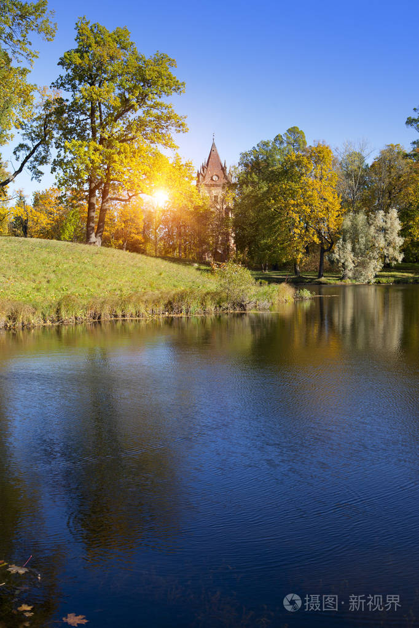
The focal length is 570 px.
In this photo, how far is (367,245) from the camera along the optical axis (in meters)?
55.5

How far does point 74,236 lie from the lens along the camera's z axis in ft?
228

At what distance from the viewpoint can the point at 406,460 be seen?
7070 millimetres

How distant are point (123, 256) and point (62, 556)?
117 ft

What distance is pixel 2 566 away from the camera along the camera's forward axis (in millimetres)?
4633

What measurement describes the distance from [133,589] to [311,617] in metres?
1.33

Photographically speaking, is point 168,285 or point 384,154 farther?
point 384,154

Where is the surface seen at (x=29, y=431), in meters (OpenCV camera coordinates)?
(-2.66, 1.73, 8.47)

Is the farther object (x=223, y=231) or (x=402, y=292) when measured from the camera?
(x=223, y=231)

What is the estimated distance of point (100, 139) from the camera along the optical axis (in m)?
42.7

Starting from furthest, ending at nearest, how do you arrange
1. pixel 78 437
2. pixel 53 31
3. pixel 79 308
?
pixel 53 31 → pixel 79 308 → pixel 78 437

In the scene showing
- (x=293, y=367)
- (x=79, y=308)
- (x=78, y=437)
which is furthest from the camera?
(x=79, y=308)

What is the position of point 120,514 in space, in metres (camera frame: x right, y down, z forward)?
(-0.87, 1.98, 5.66)

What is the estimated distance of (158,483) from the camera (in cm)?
643

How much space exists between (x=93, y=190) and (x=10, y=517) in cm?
3955

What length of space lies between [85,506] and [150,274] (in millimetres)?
30928

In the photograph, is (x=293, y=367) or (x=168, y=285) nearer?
(x=293, y=367)

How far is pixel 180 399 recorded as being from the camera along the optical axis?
10.5 metres

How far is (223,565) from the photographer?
4.68 metres

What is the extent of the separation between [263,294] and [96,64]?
77.0ft

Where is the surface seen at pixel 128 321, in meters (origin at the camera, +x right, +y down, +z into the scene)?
(-3.40, 0.31, 24.02)

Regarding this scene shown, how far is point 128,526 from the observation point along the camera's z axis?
5.40 meters

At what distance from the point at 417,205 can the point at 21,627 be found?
67622 millimetres
